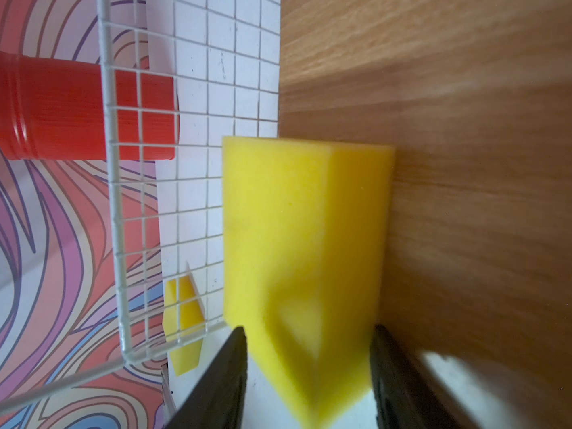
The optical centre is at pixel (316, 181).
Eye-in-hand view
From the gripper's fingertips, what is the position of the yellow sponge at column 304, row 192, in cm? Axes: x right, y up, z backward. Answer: (0.1, 4.9, 1.5)
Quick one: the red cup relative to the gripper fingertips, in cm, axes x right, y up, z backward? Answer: (-24.3, 13.3, -16.0)
